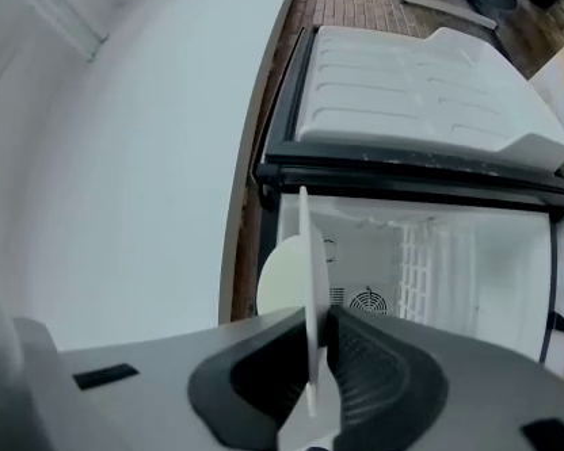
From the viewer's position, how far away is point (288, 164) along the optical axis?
7.32 inches

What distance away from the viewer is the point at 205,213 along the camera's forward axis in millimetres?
569

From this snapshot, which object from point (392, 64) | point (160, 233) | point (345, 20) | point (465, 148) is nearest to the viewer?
point (465, 148)

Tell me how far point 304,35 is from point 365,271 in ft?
1.60

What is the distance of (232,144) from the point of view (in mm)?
583

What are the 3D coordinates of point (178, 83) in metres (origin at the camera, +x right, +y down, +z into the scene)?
(-0.422, -0.533, 0.665)

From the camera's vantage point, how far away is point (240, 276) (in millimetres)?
659

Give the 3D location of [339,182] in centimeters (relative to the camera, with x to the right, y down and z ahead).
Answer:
(5.6, -4.2, 19.1)

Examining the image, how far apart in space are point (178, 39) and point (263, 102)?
1.921ft

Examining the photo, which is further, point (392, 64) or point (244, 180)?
point (244, 180)

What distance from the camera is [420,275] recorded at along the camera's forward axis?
14.22 inches

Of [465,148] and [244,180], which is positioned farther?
[244,180]

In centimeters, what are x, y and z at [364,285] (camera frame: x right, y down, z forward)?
(16.6, 12.6, 39.3)

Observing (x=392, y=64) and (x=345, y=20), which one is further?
(x=345, y=20)

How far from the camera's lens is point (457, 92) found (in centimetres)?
21.5

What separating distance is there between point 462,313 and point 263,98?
3.022 feet

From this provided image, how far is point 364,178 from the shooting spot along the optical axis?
0.584ft

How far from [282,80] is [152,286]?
0.63 meters

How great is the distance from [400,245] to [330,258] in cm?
15.3

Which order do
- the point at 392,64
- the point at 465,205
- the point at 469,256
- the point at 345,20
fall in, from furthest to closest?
the point at 345,20 > the point at 469,256 > the point at 392,64 > the point at 465,205

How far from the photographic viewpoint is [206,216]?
567 mm

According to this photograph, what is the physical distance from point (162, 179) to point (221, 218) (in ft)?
0.84

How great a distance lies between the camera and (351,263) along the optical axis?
0.40 meters
